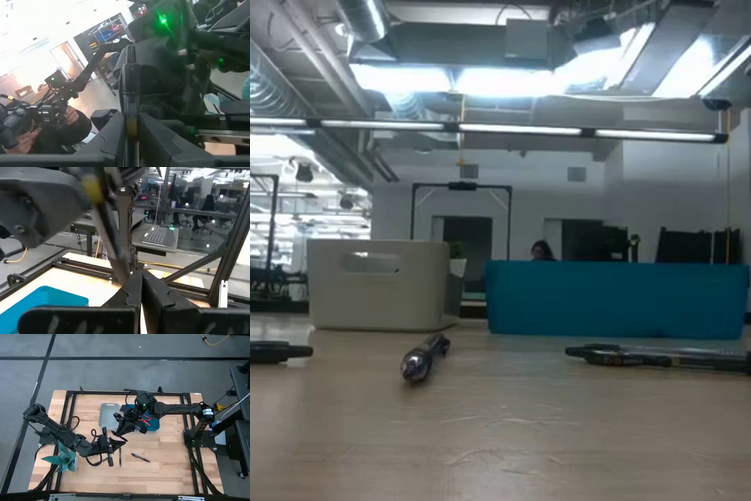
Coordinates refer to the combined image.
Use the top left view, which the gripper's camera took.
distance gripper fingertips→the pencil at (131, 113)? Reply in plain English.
Straight-line range from the fingertips to the pencil at (131, 113): 0.014 meters.
